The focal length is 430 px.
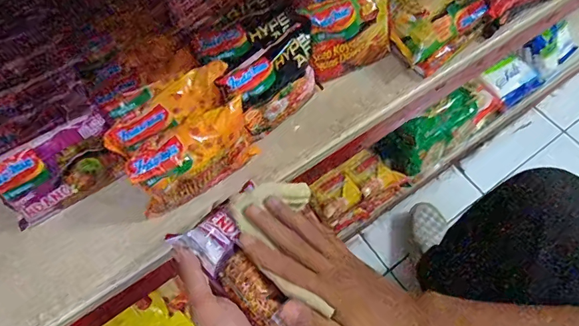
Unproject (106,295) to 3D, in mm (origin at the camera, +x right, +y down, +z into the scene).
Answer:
(-186, 134, 460)

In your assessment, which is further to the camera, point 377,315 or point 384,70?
point 384,70

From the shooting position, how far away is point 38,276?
47.2 centimetres

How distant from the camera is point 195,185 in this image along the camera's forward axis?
1.562 feet

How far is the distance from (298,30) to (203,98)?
0.433ft

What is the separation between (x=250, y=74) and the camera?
0.472 metres

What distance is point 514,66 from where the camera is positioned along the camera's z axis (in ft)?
3.428

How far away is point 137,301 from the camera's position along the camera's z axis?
58.4 cm

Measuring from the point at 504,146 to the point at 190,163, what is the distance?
964 millimetres

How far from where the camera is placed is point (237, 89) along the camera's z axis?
466mm

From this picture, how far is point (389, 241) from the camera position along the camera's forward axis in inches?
38.27

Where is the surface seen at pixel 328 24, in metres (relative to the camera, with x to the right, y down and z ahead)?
(0.048, -0.167, 0.515)

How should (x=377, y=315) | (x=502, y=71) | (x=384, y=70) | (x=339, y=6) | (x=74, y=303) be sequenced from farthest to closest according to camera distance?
(x=502, y=71), (x=384, y=70), (x=339, y=6), (x=74, y=303), (x=377, y=315)

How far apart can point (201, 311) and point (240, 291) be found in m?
0.039

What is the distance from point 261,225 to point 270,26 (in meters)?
0.250

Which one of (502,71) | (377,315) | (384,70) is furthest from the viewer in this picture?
(502,71)

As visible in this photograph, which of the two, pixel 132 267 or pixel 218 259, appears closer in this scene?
pixel 218 259

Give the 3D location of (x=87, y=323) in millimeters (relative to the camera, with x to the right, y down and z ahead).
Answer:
(-248, 197, 560)

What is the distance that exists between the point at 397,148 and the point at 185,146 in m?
0.573

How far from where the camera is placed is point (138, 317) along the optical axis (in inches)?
23.39

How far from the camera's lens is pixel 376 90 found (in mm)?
568

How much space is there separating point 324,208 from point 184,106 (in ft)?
1.471

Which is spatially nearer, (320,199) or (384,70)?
(384,70)
